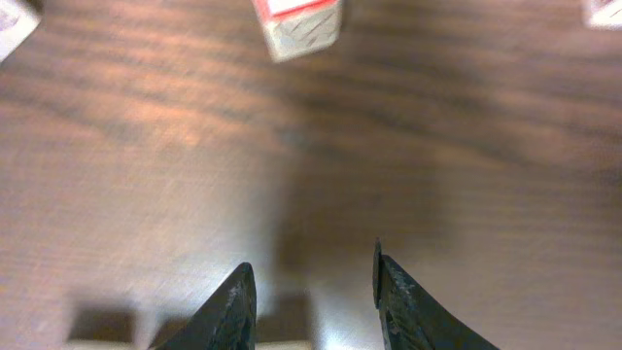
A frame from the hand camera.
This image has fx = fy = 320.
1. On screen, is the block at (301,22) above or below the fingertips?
above
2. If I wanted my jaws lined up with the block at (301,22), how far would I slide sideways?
left 0.1 inches
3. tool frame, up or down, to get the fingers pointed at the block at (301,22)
up
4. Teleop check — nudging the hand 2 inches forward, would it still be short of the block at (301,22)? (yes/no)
yes
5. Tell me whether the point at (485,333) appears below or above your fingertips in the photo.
below
